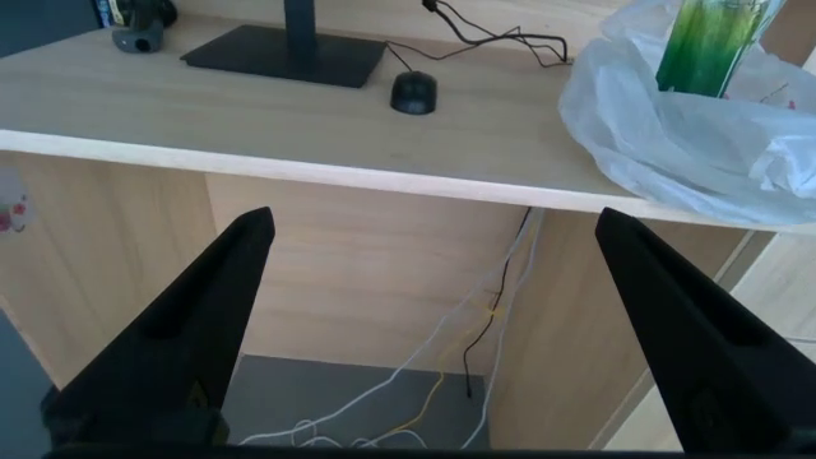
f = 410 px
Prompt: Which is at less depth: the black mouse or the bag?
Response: bag

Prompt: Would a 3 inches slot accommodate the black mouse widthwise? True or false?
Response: true

